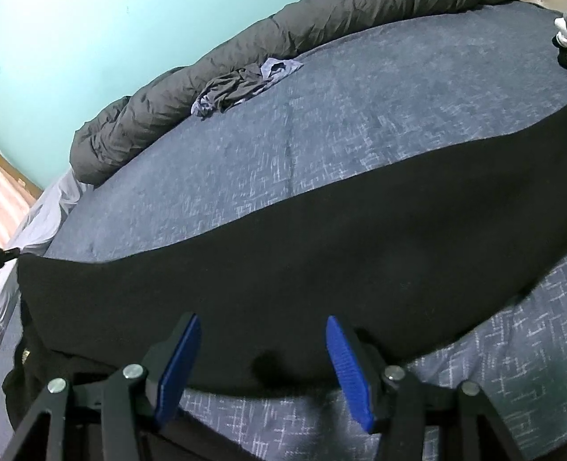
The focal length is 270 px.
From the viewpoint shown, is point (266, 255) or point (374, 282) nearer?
point (374, 282)

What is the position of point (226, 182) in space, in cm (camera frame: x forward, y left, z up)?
(35.1, 7.4, 6.4)

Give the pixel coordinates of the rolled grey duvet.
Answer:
[309,21]

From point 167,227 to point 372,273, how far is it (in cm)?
28.6

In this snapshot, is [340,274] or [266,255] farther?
[266,255]

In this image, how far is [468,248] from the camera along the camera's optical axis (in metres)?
0.137

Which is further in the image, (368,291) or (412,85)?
(412,85)

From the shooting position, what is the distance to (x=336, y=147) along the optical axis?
28.7 cm

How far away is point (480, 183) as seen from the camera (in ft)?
0.500

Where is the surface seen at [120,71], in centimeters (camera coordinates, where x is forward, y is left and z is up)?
(91.2, 70.2, 73.3)

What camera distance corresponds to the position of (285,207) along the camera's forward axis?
0.757ft

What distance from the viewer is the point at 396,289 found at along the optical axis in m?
0.144

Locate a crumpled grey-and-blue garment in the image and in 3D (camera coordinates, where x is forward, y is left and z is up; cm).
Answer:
(242, 83), at (58.9, 9.1, 35.8)

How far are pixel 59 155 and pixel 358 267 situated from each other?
1.740 m

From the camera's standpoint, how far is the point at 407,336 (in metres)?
0.128

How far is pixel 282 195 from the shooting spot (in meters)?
0.272

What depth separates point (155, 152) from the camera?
0.699 m

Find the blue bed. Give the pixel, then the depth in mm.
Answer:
(398, 92), 313 mm

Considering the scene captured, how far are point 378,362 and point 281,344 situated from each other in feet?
0.281

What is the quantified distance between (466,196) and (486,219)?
0.021 meters
